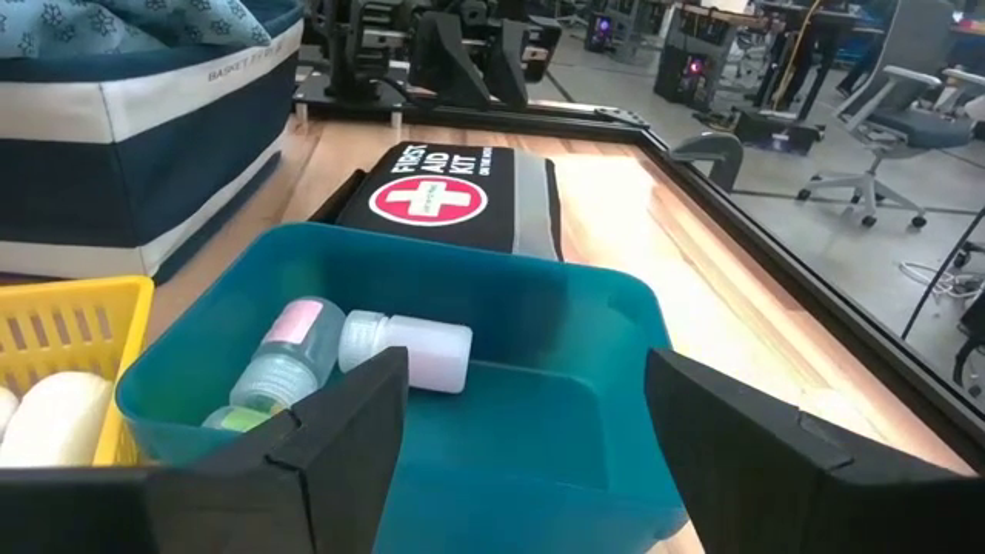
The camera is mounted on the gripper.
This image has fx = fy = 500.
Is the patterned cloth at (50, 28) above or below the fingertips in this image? above
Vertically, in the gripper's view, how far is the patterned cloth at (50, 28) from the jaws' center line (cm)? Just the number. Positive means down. -8.0
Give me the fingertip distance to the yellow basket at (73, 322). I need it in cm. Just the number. 20.3
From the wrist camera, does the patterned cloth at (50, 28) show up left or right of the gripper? left
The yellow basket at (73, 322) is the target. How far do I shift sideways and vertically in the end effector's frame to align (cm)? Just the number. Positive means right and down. (-18.1, 3.2)
